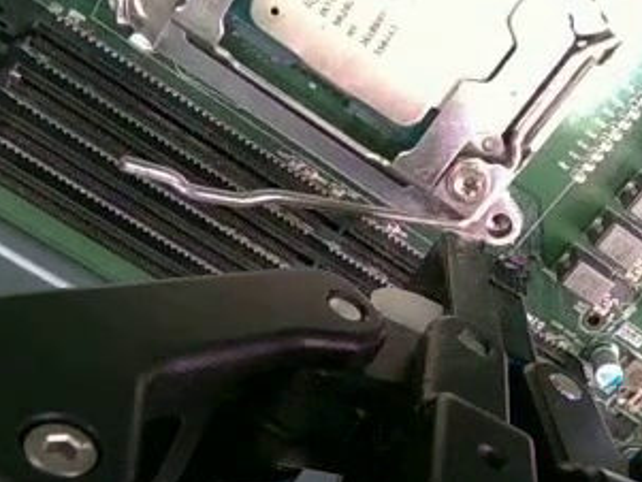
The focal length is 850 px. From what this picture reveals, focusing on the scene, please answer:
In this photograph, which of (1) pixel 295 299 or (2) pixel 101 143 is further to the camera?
(2) pixel 101 143

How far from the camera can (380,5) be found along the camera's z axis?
0.157m

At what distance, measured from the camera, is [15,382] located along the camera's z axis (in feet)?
0.252

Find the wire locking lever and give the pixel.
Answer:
[269,197]

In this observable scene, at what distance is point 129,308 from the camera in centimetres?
9.4

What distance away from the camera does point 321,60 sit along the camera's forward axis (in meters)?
0.162

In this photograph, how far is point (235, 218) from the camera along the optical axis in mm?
184

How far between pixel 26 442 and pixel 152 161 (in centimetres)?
11.5

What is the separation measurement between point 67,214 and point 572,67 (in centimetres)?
10.9

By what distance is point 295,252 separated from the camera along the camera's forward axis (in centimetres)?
18.6

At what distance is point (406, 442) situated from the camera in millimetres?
95

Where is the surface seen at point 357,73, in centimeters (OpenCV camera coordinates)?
(0.7, -3.1, 16.2)

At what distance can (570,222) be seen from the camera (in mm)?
177

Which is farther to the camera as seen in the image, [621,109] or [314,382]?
[621,109]

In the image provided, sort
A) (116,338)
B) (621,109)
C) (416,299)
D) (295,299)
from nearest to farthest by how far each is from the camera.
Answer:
(116,338)
(295,299)
(416,299)
(621,109)

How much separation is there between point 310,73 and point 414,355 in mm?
71

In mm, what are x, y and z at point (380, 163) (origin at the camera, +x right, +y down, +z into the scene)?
(12, -16, 175)

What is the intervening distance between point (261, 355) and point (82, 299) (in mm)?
20
